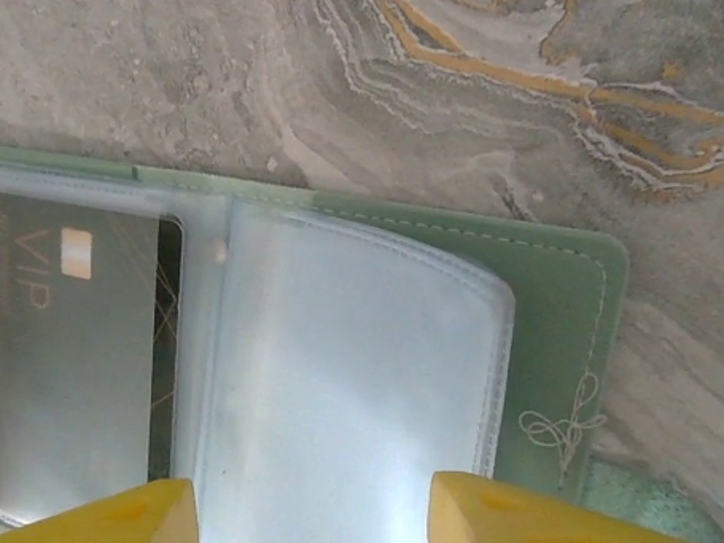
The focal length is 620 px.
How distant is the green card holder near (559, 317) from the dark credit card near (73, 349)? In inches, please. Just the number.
4.2
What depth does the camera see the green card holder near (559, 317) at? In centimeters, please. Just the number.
11.7
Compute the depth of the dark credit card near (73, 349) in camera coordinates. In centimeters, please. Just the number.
14.1
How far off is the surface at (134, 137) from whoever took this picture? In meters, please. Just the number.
0.139
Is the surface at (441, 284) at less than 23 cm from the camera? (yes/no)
yes
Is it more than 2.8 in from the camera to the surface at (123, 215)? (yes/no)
yes
